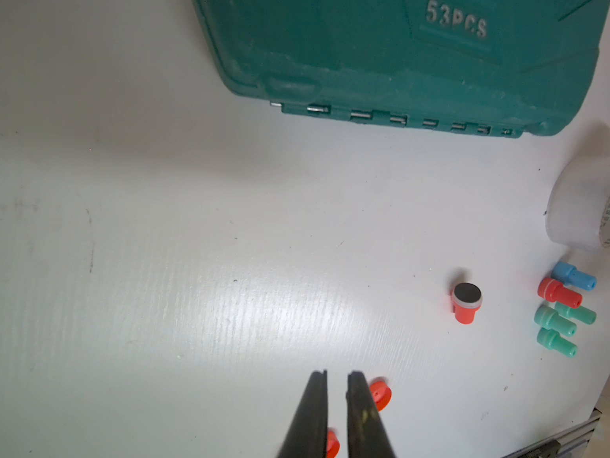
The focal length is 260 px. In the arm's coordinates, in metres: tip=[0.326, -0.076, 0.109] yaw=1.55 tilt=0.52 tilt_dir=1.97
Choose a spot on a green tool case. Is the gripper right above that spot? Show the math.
Green tool case: at (461, 66)
Going straight down, the gripper lands at: (272, 281)
Offset right in the picture ≈ 0.088 m
Offset up in the picture ≈ 0.115 m
Picture right, in the arm's axes = (cos(yaw), sin(yaw)) = (cos(1.55), sin(1.55)) = (0.021, 1.000)
Picture up, in the arm's axes = (-sin(yaw), cos(yaw)) = (-1.000, 0.021)
Move = offset right × picture right + offset up × picture up = 0.088 × (0.021, 1.000) + 0.115 × (-1.000, 0.021) = (-0.113, 0.090) m
Target = tip + move = (0.326, -0.076) + (-0.113, 0.090) = (0.213, 0.014) m
Distance to move = √((-0.113)² + 0.090²) = 0.144 m
Lined up (within 0.02 m)? 0.144 ≥ 0.02, so no
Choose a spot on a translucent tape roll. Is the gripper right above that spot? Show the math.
Translucent tape roll: at (600, 186)
Going straight down, the gripper lands at: (272, 281)
Offset right in the picture ≈ 0.314 m
Offset up in the picture ≈ 0.048 m
Picture right, in the arm's axes = (cos(yaw), sin(yaw)) = (cos(1.55), sin(1.55)) = (0.021, 1.000)
Picture up, in the arm's axes = (-sin(yaw), cos(yaw)) = (-1.000, 0.021)
Move = offset right × picture right + offset up × picture up = 0.314 × (0.021, 1.000) + 0.048 × (-1.000, 0.021) = (-0.041, 0.315) m
Target = tip + move = (0.326, -0.076) + (-0.041, 0.315) = (0.285, 0.239) m
Distance to move = √((-0.041)² + 0.315²) = 0.318 m
Lined up (within 0.02 m)? 0.318 ≥ 0.02, so no
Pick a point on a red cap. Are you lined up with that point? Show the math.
Red cap: at (553, 291)
Going straight down, the gripper lands at: (272, 281)
Offset right in the picture ≈ 0.333 m
Offset up in the picture ≈ -0.074 m
Picture right, in the arm's axes = (cos(yaw), sin(yaw)) = (cos(1.55), sin(1.55)) = (0.021, 1.000)
Picture up, in the arm's axes = (-sin(yaw), cos(yaw)) = (-1.000, 0.021)
Move = offset right × picture right + offset up × picture up = 0.333 × (0.021, 1.000) + (-0.074) × (-1.000, 0.021) = (0.081, 0.331) m
Target = tip + move = (0.326, -0.076) + (0.081, 0.331) = (0.407, 0.255) m
Distance to move = √(0.081² + 0.331²) = 0.341 m
Lined up (within 0.02 m)? 0.341 ≥ 0.02, so no
